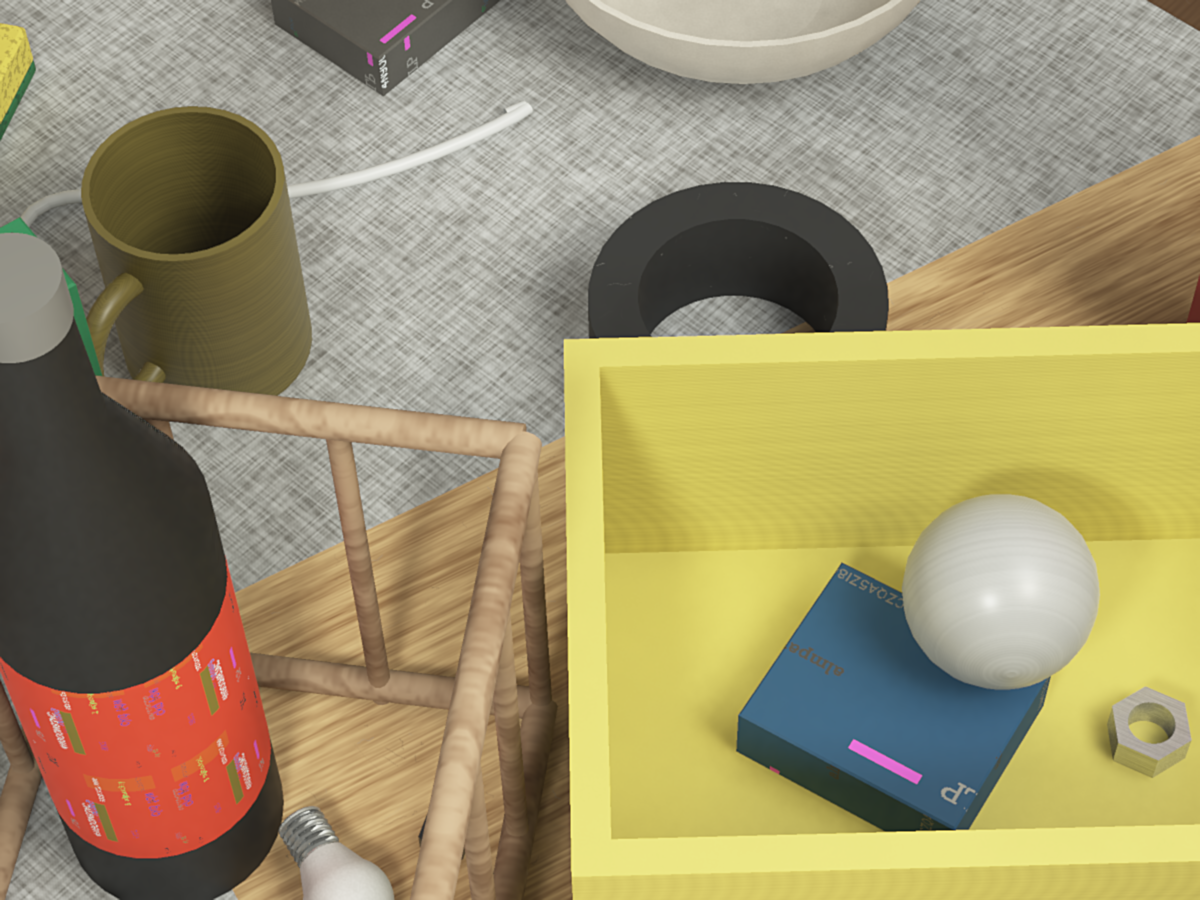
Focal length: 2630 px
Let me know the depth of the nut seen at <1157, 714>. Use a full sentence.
The nut seen at <1157, 714> lies at roughly 93.2cm from the camera.

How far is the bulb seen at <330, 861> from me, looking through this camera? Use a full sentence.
Relative to the camera, the bulb seen at <330, 861> sits at a depth of 88.5cm.

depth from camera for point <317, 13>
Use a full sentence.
In camera coordinates, point <317, 13> has a depth of 111.5cm.

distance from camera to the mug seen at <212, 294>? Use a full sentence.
The distance from the camera to the mug seen at <212, 294> is 96.4cm.

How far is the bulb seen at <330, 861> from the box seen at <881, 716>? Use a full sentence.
The estimated distance from the box seen at <881, 716> to the bulb seen at <330, 861> is 19.5cm.

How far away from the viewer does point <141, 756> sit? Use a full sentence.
The estimated depth of point <141, 756> from the camera is 81.6cm.

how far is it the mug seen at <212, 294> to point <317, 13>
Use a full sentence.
The distance separating the mug seen at <212, 294> and point <317, 13> is roughly 19.9cm.

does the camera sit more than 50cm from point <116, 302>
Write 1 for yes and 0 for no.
1

